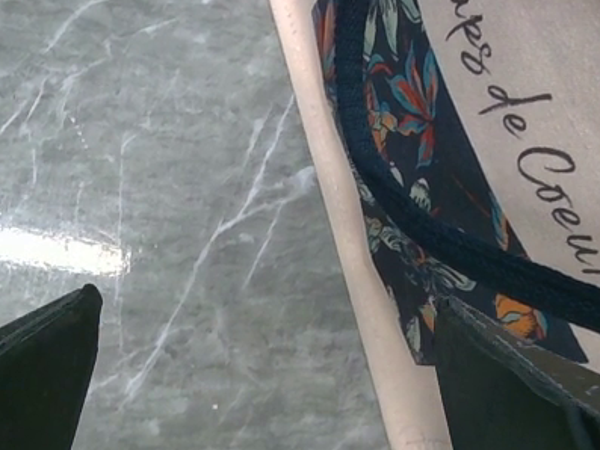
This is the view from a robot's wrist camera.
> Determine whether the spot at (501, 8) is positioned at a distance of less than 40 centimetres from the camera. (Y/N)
Y.
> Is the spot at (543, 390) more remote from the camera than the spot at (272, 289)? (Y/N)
N.
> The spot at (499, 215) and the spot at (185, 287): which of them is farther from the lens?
spot at (185, 287)
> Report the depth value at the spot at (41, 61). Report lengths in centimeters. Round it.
34
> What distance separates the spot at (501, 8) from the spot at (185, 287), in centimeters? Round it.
22
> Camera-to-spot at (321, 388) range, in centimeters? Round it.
35
